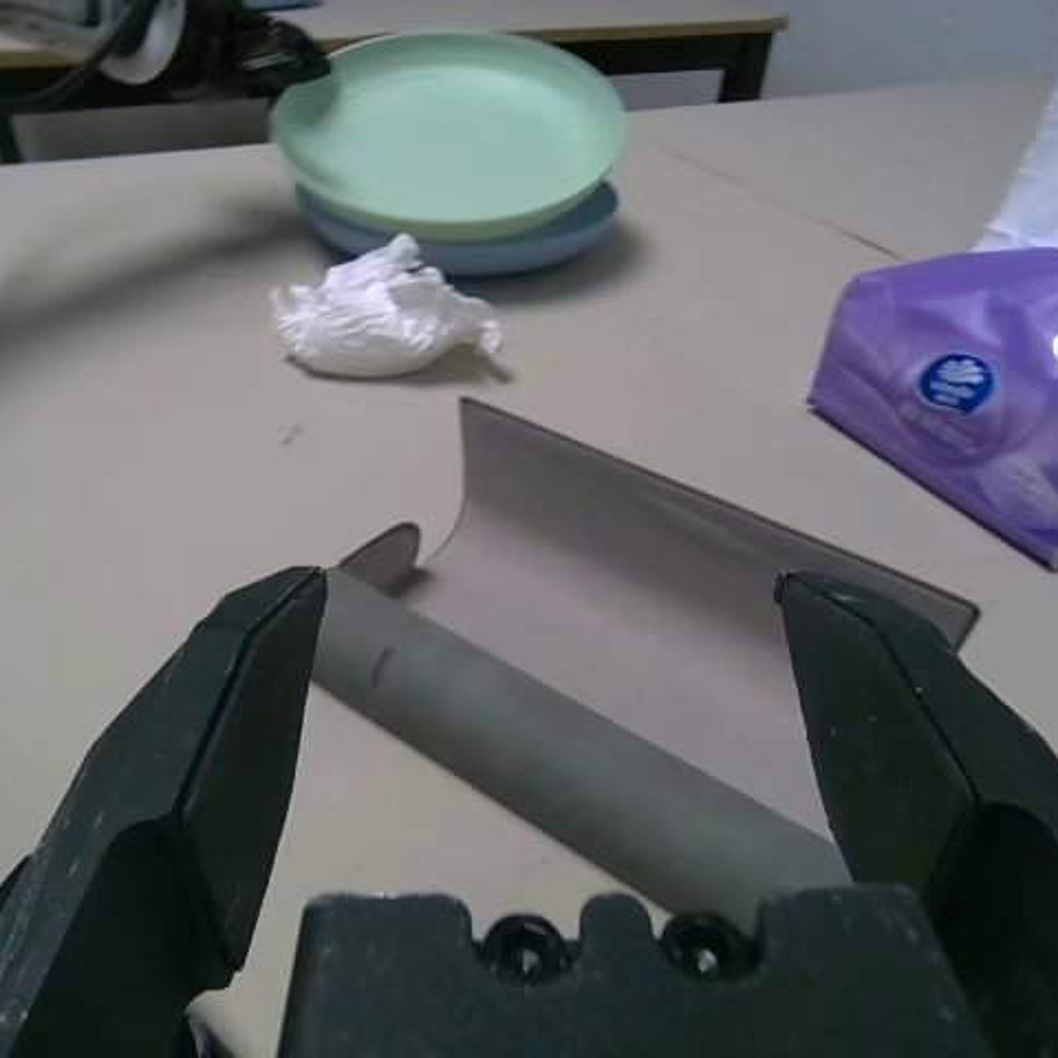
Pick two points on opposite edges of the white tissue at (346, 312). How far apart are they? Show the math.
Actual size ~ 8.3 cm
Opposite edges: (276, 323), (464, 295)
Apparent size = sqrt((464 - 276)**2 + (323 - 295)**2) = 190 px
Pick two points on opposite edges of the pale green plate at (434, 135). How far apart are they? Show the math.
Actual size ~ 19.0 cm
Opposite edges: (272, 135), (624, 135)
Apparent size = 624 - 272 = 352 px
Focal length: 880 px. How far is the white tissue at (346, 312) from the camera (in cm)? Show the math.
Distance from the camera = focal length * actual size / apparent size = 880 * 8.3 / 190 = 38.4 cm
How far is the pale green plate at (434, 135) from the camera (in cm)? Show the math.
Distance from the camera = focal length * actual size / apparent size = 880 * 19.0 / 352 = 47.5 cm
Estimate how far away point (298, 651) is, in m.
0.113
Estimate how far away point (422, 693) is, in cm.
22.2
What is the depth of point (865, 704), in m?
0.098
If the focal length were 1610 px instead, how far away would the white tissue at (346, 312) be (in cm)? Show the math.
Distance from the camera = focal length * actual size / apparent size = 1610 * 8.3 / 190 = 70.3 cm
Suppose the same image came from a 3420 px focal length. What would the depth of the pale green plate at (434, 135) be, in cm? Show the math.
Distance from the camera = focal length * actual size / apparent size = 3420 * 19.0 / 352 = 184.6 cm
